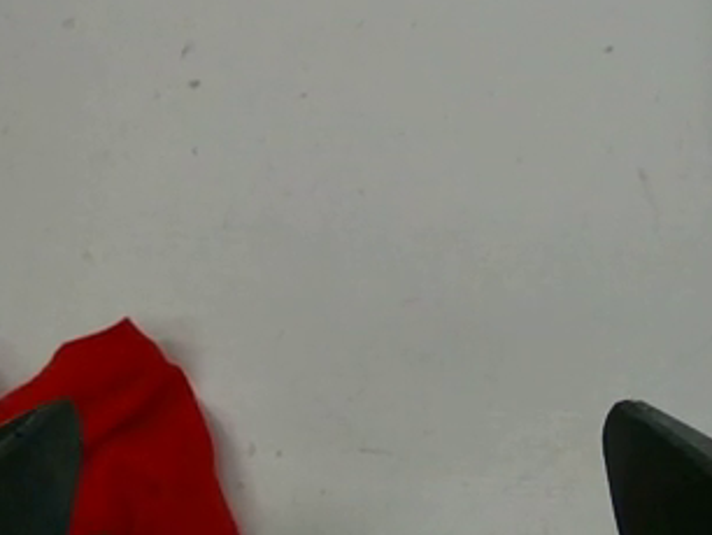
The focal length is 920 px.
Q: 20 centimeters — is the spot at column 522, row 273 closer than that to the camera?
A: No.
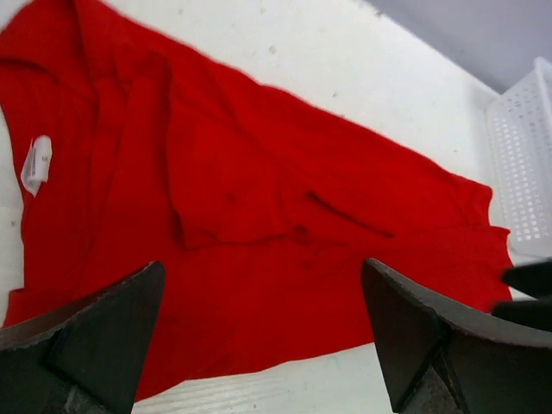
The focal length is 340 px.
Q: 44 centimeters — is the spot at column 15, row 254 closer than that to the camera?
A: Yes.
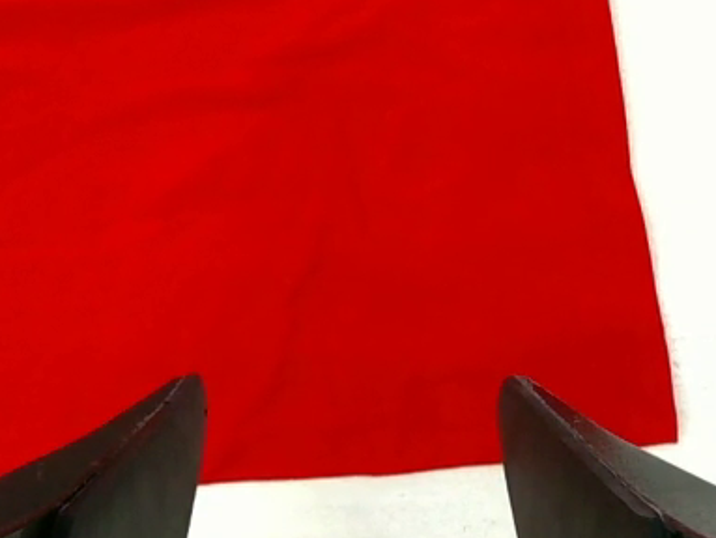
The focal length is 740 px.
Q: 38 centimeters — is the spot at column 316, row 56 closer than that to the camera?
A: Yes.
